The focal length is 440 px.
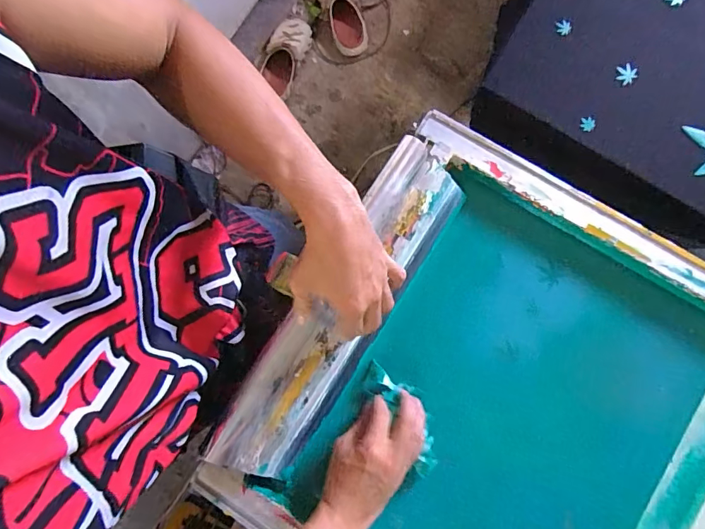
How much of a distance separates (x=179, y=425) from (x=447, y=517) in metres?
0.33

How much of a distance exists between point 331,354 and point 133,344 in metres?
0.22

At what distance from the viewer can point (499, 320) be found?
0.55m

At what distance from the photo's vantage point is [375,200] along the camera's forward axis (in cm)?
49.0

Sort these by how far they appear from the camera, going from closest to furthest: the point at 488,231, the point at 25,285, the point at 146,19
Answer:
1. the point at 25,285
2. the point at 146,19
3. the point at 488,231

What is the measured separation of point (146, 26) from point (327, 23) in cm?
134.1

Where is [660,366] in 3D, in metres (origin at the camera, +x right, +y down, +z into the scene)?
(0.364, 0.120, 0.528)

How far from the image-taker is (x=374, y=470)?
1.484 feet

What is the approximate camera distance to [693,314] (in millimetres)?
524

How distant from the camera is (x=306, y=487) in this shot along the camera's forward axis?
1.690 ft

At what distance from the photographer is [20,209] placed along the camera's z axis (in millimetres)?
228

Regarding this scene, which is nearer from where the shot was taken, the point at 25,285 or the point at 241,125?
the point at 25,285

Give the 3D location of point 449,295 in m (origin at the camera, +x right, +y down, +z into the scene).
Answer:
(0.121, 0.038, 0.556)

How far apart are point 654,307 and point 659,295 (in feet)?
0.05

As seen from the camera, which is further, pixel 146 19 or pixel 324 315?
pixel 324 315

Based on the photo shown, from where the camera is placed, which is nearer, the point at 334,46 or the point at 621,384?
the point at 621,384

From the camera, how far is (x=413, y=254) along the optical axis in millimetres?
534

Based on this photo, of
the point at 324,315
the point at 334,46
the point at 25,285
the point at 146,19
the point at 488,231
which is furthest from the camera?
the point at 334,46

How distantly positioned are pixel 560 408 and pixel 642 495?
0.12m

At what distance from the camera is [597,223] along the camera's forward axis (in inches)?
21.01

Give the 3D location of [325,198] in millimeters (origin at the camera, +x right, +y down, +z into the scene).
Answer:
(-23, -56, 380)

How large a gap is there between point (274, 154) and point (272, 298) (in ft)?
1.02

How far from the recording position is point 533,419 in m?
0.54
